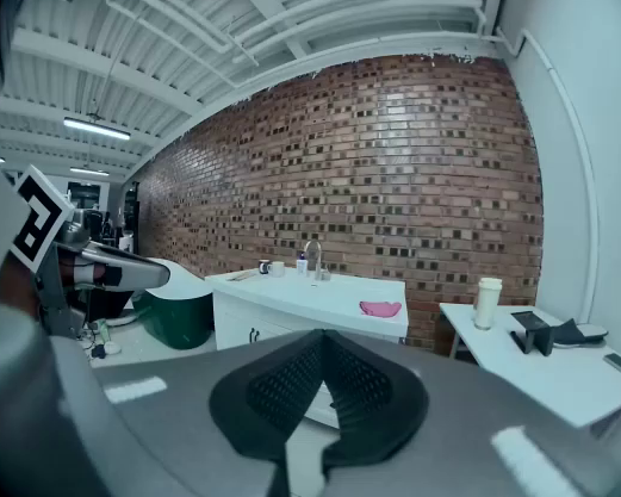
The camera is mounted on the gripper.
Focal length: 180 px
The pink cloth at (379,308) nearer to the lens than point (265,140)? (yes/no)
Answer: yes
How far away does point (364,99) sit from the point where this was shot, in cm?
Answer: 97.5
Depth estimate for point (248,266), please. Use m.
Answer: 1.449
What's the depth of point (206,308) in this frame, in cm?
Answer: 147.9
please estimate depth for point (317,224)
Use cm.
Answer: 116.8
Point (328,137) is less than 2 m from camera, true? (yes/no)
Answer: yes
